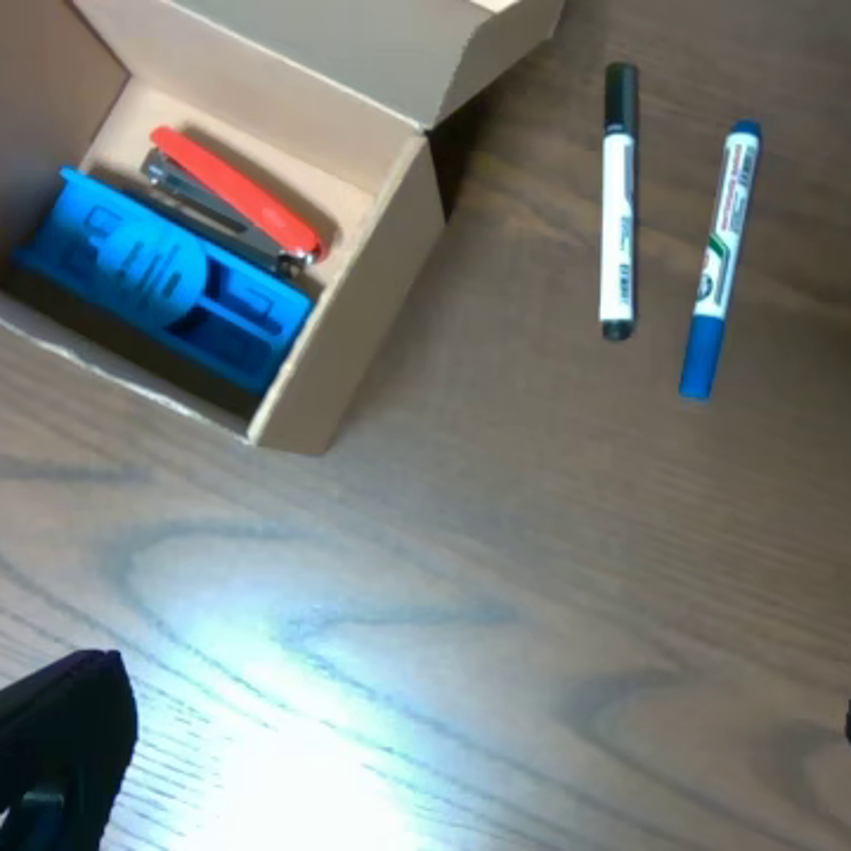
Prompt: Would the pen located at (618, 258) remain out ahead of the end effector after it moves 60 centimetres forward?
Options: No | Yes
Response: No

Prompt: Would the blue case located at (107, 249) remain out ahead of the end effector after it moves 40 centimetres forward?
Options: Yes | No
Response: No

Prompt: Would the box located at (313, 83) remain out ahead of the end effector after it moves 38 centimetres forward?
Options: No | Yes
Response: No

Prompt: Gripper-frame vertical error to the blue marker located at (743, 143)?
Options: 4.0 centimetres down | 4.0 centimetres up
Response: 4.0 centimetres up

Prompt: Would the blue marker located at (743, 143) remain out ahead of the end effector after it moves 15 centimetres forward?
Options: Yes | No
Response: Yes

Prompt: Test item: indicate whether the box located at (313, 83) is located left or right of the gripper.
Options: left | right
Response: left

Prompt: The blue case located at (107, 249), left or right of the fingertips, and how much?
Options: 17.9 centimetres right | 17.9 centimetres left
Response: 17.9 centimetres left

